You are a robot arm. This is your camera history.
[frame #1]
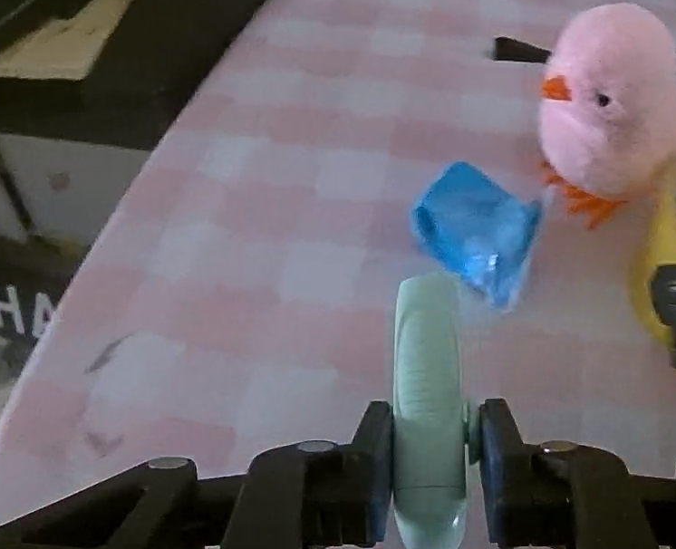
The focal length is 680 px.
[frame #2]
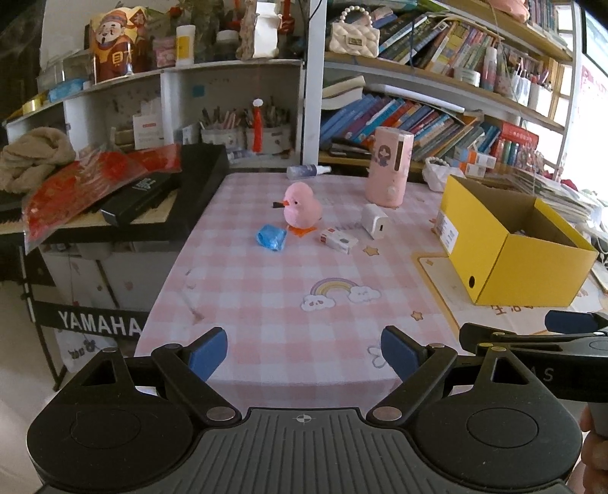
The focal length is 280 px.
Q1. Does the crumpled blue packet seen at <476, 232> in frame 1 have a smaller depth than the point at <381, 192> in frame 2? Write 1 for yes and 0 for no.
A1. 1

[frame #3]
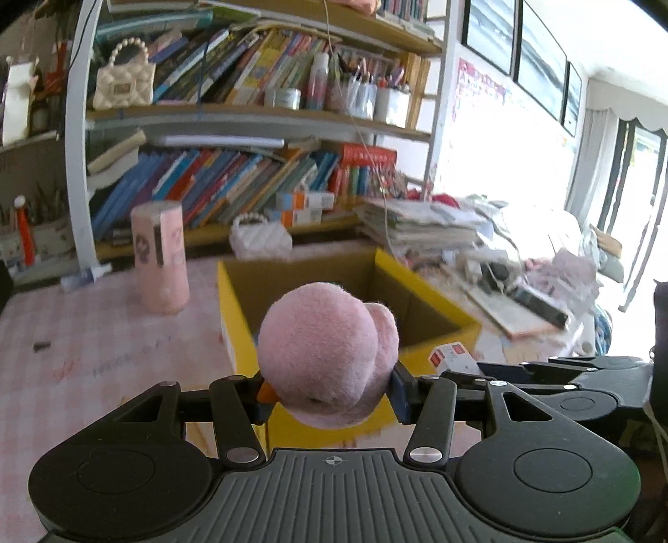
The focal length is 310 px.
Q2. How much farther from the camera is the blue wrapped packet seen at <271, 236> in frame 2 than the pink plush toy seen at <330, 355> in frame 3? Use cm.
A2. 33 centimeters

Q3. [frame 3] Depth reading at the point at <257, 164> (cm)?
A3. 71 centimeters

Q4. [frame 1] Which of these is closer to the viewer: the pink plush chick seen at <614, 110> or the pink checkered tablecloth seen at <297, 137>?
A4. The pink plush chick

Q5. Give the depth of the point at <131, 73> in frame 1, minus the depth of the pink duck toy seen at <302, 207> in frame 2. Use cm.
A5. -12 centimeters

